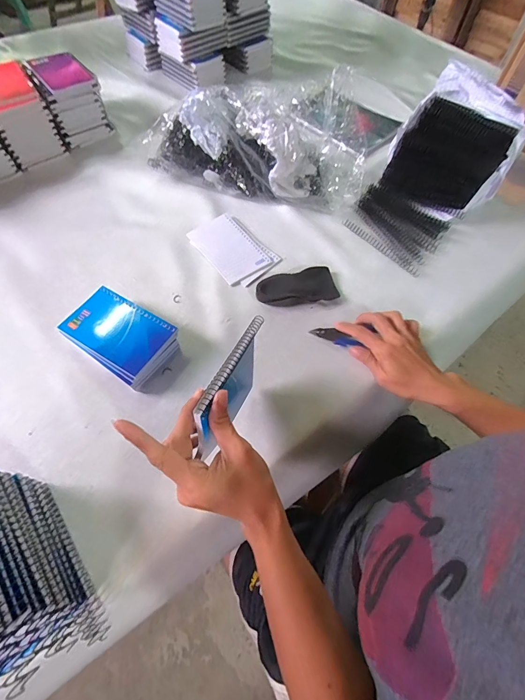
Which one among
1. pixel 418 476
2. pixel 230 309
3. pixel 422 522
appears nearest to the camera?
pixel 422 522

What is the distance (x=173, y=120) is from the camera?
544 millimetres

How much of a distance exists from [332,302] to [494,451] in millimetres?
288

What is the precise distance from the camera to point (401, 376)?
42.0cm

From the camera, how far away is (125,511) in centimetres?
37.1

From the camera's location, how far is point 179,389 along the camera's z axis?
1.447 feet

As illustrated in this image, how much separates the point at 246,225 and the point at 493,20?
2.010 metres

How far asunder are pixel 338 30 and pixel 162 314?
99.7 centimetres

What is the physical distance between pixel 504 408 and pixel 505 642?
0.275 m

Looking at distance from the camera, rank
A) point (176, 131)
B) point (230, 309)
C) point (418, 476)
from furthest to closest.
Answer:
point (176, 131) > point (230, 309) > point (418, 476)

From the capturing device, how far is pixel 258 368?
0.464 meters

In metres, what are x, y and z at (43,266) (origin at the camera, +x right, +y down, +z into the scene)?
(-0.329, -0.127, 0.523)

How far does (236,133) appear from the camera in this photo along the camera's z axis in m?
0.523

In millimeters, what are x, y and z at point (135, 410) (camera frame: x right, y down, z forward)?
(-153, 72, 424)

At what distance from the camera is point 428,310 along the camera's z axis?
514mm

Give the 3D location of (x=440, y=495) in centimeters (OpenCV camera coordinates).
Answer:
(14.5, 11.8, 28.7)

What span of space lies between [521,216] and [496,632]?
0.693 metres

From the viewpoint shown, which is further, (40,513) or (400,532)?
(40,513)

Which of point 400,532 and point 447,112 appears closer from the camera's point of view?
point 400,532

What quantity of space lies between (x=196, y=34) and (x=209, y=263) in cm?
53.3

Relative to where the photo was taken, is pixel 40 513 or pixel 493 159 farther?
pixel 493 159

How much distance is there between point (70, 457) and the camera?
398 mm

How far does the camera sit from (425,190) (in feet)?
1.954
